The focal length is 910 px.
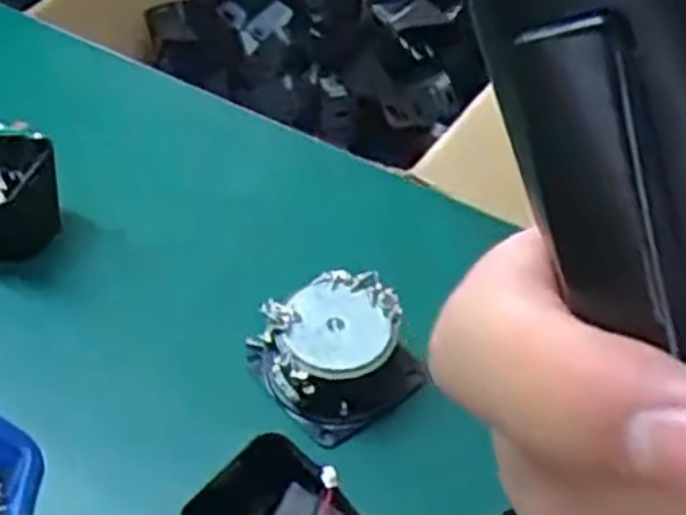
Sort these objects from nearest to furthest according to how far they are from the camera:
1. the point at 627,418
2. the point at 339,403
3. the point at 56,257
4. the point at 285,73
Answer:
the point at 627,418 < the point at 339,403 < the point at 56,257 < the point at 285,73

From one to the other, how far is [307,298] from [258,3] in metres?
0.590

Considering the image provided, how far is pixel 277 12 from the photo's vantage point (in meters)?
0.855

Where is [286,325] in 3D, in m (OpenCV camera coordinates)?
(-0.020, 0.024, 0.321)

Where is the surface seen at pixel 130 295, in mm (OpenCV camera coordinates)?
(-93, 17, 392)

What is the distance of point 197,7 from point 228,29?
0.040 m

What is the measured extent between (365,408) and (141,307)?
123 millimetres

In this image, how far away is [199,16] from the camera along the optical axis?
34.30 inches

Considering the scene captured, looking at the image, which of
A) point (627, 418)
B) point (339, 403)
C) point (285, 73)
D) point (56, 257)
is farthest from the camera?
point (285, 73)

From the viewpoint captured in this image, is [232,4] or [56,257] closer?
[56,257]

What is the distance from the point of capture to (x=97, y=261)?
1.259 feet

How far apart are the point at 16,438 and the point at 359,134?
0.567 meters

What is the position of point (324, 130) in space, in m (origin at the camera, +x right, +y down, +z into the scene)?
(-0.016, -0.112, 0.806)

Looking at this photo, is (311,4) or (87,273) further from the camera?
(311,4)

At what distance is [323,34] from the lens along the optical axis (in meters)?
0.839

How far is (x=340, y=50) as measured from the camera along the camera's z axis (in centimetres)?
81.0

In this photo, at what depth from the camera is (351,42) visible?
0.806 metres

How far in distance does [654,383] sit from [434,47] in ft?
2.386

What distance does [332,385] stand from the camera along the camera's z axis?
12.42 inches

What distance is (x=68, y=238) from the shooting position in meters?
0.383

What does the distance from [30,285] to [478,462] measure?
20.8cm

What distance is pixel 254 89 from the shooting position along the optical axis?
82.7 centimetres

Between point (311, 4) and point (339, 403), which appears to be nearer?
point (339, 403)
